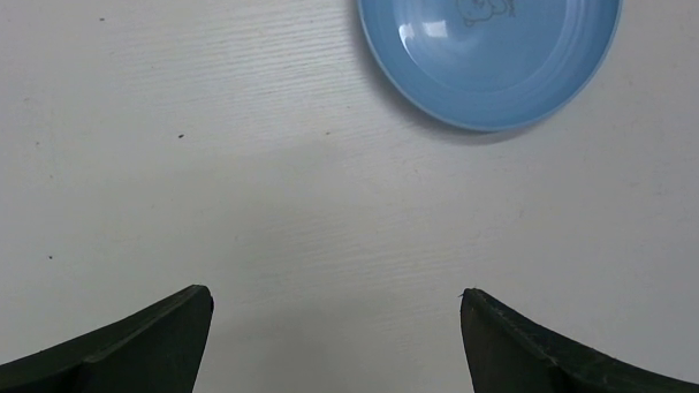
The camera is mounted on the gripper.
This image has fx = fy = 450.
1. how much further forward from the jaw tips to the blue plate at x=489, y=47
approx. 0.257 m
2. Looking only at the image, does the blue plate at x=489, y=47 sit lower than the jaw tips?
nope
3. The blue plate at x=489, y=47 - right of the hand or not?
yep
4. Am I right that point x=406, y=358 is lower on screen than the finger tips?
yep
